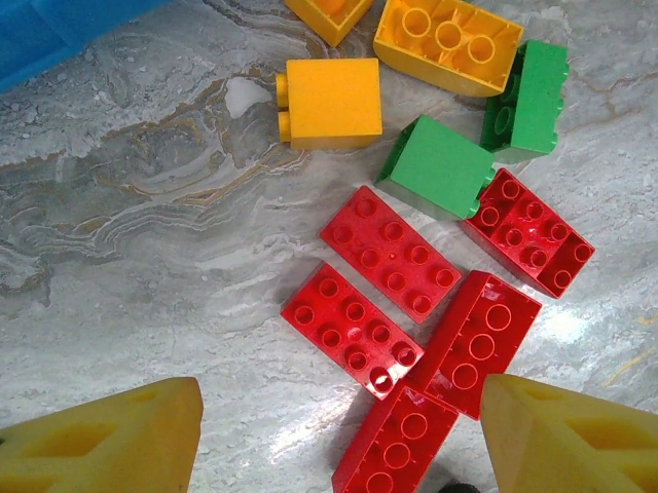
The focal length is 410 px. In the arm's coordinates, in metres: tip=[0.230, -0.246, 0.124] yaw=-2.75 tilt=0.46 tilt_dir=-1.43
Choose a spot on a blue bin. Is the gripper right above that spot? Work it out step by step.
Blue bin: pixel (42, 31)
Going straight down, the gripper lands at: (315, 324)
Offset right in the picture ≈ -0.101 m
Offset up in the picture ≈ 0.115 m
Picture right, in the arm's axes = (cos(yaw), sin(yaw)) = (cos(-2.75), sin(-2.75)) = (-0.924, -0.382)
Picture up, in the arm's axes = (-sin(yaw), cos(yaw)) = (0.382, -0.924)
Move = offset right * picture right + offset up * picture up = -0.101 * (-0.924, -0.382) + 0.115 * (0.382, -0.924) = (0.137, -0.068) m
Target = tip + move = (0.230, -0.246) + (0.137, -0.068) = (0.367, -0.314) m
Length of the move = sqrt(0.137^2 + (-0.068)^2) = 0.153 m
Lined up (within 0.02 m)? 0.153 >= 0.02, so no
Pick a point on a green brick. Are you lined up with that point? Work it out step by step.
Green brick: pixel (519, 134)
Going straight down, the gripper lands at: (315, 324)
Offset right in the picture ≈ 0.090 m
Offset up in the picture ≈ 0.084 m
Picture right, in the arm's axes = (cos(yaw), sin(yaw)) = (cos(-2.75), sin(-2.75)) = (-0.924, -0.382)
Picture up, in the arm's axes = (-sin(yaw), cos(yaw)) = (0.382, -0.924)
Move = offset right * picture right + offset up * picture up = 0.090 * (-0.924, -0.382) + 0.084 * (0.382, -0.924) = (-0.051, -0.112) m
Target = tip + move = (0.230, -0.246) + (-0.051, -0.112) = (0.179, -0.358) m
Length of the move = sqrt((-0.051)^2 + (-0.112)^2) = 0.123 m
Lined up (within 0.02 m)? 0.123 >= 0.02, so no
